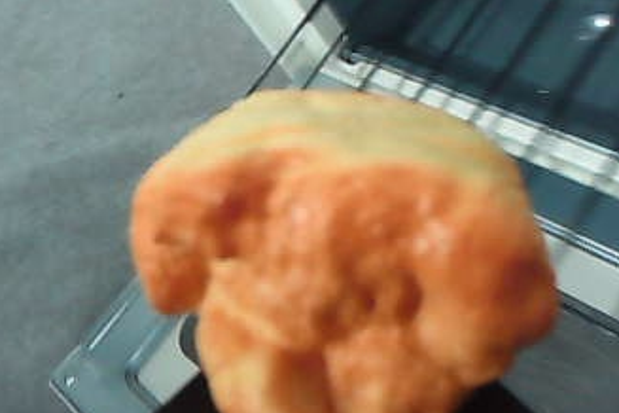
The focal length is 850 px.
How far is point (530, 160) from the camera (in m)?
0.296
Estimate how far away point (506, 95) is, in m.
0.328
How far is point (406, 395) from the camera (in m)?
0.084
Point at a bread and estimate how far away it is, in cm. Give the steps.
Location: (339, 302)
Opposite edges: (210, 392), (530, 211)
Apparent span = sqrt((530 - 210)^2 + (392 - 211)^2) = 368 px
Physical span: about 3.8 cm
Distance = focal length * physical span / apparent span = 850 * 3.8 / 368 = 8.8 cm
